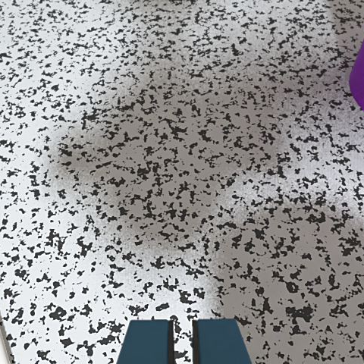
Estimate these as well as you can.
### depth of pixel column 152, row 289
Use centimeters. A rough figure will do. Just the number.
20

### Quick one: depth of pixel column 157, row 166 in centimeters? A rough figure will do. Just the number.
24

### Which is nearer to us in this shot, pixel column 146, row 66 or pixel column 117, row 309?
pixel column 117, row 309

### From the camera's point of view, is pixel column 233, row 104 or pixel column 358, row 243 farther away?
pixel column 233, row 104

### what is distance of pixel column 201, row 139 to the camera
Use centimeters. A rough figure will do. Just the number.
25

